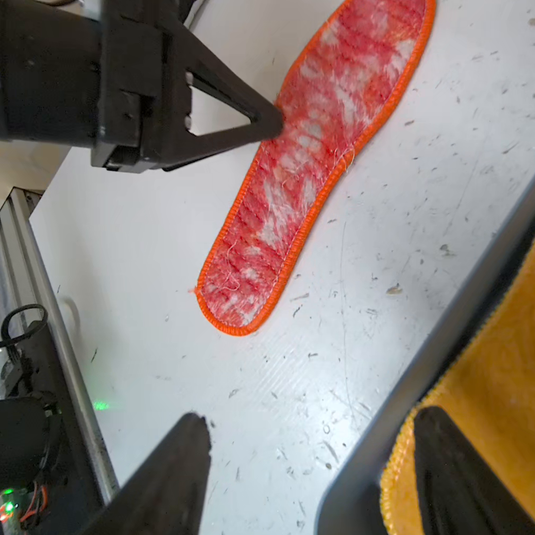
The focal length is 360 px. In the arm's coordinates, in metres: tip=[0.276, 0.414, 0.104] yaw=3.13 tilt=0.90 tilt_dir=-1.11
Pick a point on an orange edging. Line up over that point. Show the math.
Orange edging: pixel (390, 103)
Going straight down, the gripper lands at: (386, 406)
Gap right in the image ~ 0.005 m
Gap up in the image ~ 0.152 m
Image right, in the arm's axes = (cos(yaw), sin(yaw)) = (cos(3.13), sin(3.13)) = (-1.000, 0.012)
Image up, in the arm's axes = (-sin(yaw), cos(yaw)) = (-0.012, -1.000)
Move = gap right * image right + gap up * image up = 0.005 * (-1.000, 0.012) + 0.152 * (-0.012, -1.000) = (-0.007, -0.152) m
Goal = tip + move = (0.276, 0.414) + (-0.007, -0.152) = (0.269, 0.262) m
Length of the move = sqrt((-0.007)**2 + (-0.152)**2) = 0.152 m
Lined up to begin with (within 0.02 m)? 0.152 >= 0.02, so no
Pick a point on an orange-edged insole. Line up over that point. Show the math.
Orange-edged insole: pixel (348, 76)
Going straight down, the gripper lands at: (386, 406)
Gap right in the image ~ -0.020 m
Gap up in the image ~ 0.181 m
Image right, in the arm's axes = (cos(yaw), sin(yaw)) = (cos(3.13), sin(3.13)) = (-1.000, 0.012)
Image up, in the arm's axes = (-sin(yaw), cos(yaw)) = (-0.012, -1.000)
Move = gap right * image right + gap up * image up = -0.020 * (-1.000, 0.012) + 0.181 * (-0.012, -1.000) = (0.018, -0.181) m
Goal = tip + move = (0.276, 0.414) + (0.018, -0.181) = (0.294, 0.233) m
Length of the move = sqrt(0.018**2 + (-0.181)**2) = 0.182 m
Lined up to begin with (within 0.02 m)? 0.182 >= 0.02, so no
